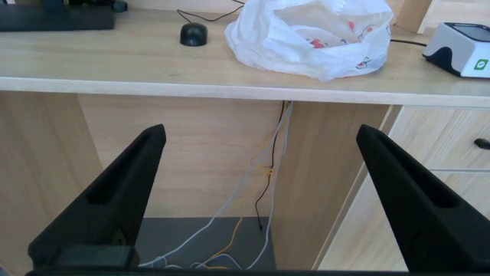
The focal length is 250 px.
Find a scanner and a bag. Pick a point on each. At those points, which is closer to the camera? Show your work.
Scanner: at (459, 47), depth: about 44.7 cm
Bag: at (314, 34), depth: about 56.0 cm
Depths: 44.7 < 56.0
Closer to the camera: scanner
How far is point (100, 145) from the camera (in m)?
0.992
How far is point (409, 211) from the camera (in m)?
0.091
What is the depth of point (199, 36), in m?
0.491
